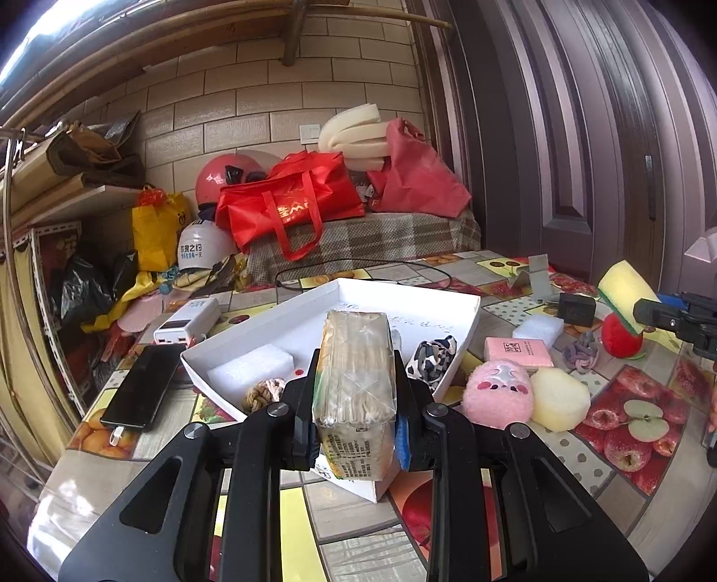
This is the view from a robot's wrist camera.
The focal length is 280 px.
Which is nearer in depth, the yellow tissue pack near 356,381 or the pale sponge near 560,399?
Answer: Pretty sure it's the yellow tissue pack.
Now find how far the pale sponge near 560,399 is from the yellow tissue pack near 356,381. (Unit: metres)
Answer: I get 0.199 m.
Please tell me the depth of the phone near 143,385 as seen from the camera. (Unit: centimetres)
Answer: 23.6 cm.
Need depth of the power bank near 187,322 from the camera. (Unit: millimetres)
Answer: It's roughly 361 mm from the lens.
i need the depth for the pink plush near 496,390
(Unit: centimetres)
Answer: Maybe 18.3 cm.
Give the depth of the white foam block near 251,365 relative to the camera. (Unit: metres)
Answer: It's about 0.269 m away.
